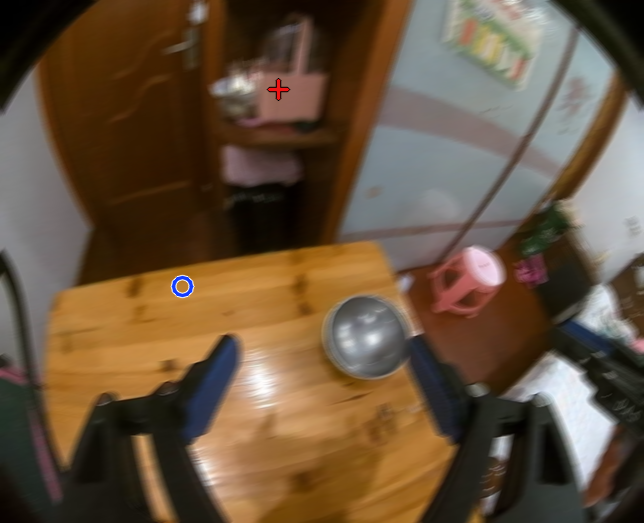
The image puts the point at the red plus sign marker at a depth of 49.8 cm.
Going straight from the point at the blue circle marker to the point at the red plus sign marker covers 52.5 cm.
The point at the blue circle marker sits 34.3 cm from the camera.
